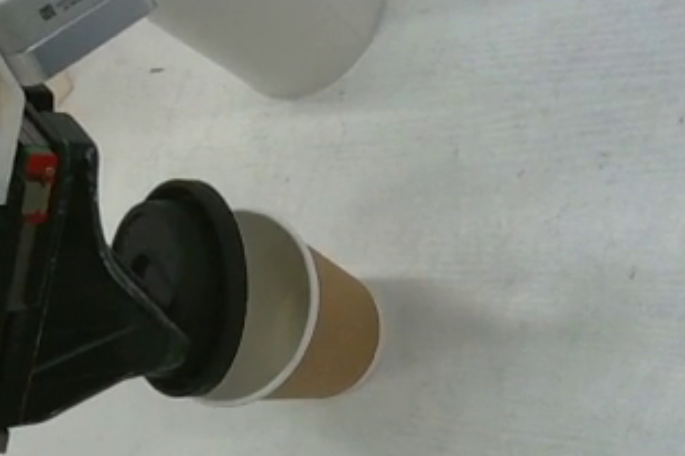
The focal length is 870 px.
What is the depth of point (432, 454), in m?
0.41
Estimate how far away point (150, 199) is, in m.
0.35
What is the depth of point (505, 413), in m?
0.39
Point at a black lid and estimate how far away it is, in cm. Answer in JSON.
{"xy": [177, 243], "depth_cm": 33.0}
